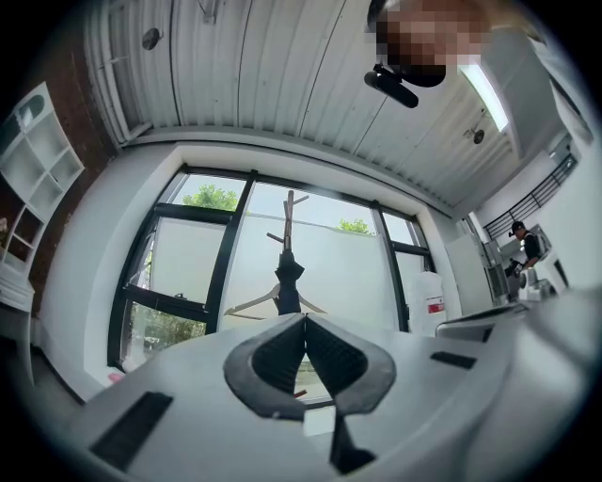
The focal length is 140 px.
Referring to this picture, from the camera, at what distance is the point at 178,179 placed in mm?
1314

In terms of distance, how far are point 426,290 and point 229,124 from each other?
2.439 meters

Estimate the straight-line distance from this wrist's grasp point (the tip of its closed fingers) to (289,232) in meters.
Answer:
0.520

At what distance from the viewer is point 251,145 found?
4.420 feet

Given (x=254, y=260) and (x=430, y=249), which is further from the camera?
(x=430, y=249)

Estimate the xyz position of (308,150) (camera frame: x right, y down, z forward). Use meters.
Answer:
(0.075, -1.001, 1.398)

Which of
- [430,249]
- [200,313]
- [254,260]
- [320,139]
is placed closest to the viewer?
[200,313]

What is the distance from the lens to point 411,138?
1.242 meters

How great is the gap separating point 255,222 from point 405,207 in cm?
214.0

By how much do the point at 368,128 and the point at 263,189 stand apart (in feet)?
4.595

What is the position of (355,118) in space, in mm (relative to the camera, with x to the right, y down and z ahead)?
(568, -1324, 1187)

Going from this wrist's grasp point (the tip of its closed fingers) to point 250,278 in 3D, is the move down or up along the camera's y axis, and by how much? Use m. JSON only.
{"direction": "down", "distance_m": 0.246}

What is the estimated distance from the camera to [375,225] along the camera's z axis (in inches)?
67.50

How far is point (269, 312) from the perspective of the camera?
1.009 meters

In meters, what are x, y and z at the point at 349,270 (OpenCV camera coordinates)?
(0.461, 0.286, 1.328)

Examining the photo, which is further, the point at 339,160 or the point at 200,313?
the point at 339,160

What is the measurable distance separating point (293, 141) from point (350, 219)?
3.664 ft

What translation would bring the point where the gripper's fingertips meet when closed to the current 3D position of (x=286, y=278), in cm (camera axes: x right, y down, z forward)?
(-6.2, 7.3, 36.4)

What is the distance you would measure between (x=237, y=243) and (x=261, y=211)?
440 millimetres

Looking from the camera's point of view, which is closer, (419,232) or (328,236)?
(328,236)

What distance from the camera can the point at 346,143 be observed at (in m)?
1.455

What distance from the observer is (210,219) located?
3.871 feet

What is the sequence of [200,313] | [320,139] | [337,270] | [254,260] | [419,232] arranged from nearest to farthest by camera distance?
1. [200,313]
2. [254,260]
3. [337,270]
4. [320,139]
5. [419,232]

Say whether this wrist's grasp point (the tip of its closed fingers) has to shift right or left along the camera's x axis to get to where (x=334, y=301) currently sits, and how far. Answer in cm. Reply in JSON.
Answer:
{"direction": "right", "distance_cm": 27.1}

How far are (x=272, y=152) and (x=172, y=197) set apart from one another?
126.5 centimetres

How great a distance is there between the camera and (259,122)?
1282 mm

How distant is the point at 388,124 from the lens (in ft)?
3.849
